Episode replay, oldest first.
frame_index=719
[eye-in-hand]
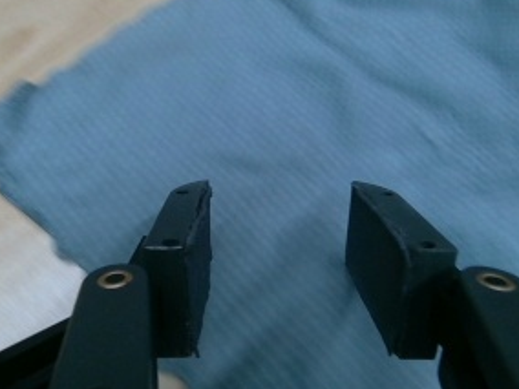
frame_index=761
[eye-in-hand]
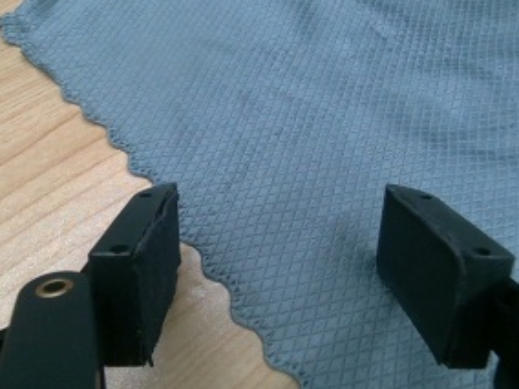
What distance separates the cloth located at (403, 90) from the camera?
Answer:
Around 142 mm.
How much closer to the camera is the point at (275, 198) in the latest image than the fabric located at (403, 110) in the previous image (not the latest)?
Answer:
23 mm.
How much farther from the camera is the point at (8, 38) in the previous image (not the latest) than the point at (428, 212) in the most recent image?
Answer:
64 mm.
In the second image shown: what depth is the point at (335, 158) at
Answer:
Around 127 mm.
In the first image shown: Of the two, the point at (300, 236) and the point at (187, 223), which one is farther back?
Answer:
The point at (300, 236).
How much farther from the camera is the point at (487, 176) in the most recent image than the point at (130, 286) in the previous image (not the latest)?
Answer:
60 mm.
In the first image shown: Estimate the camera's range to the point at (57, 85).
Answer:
Around 135 mm.
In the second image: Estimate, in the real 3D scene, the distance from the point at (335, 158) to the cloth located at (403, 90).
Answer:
Around 40 mm.
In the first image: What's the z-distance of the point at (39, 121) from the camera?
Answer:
Around 128 mm.
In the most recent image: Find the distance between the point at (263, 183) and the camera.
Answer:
Around 121 mm.
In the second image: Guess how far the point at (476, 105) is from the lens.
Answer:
Around 139 mm.
